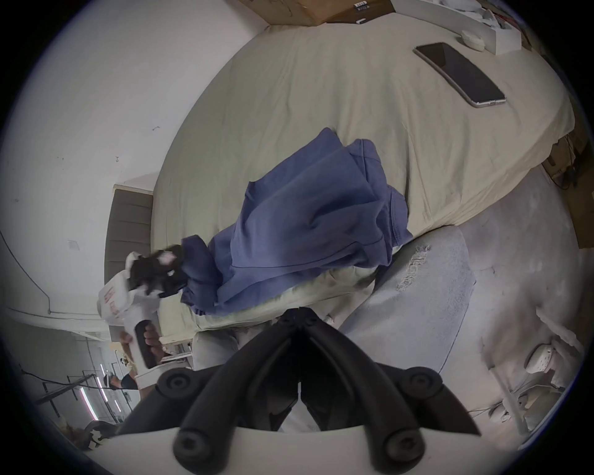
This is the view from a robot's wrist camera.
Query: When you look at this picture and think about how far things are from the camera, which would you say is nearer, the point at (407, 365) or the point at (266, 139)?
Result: That would be the point at (407, 365).
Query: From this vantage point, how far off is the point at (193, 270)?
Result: Close to 25 cm.
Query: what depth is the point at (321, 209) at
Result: The depth is 17 cm.
